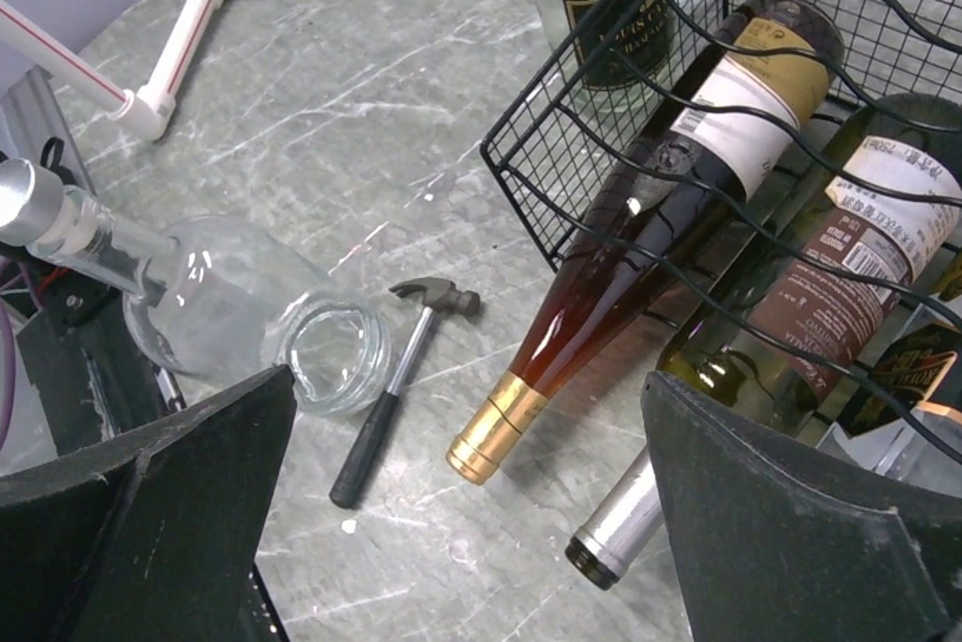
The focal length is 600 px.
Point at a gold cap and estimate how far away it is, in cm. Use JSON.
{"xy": [507, 413], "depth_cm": 33.2}
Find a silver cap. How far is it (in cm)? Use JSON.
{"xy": [14, 209], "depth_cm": 22.5}
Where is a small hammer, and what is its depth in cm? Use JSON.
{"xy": [445, 299], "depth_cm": 41.4}
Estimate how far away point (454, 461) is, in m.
0.34
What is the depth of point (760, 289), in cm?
28.3
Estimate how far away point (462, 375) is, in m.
0.41
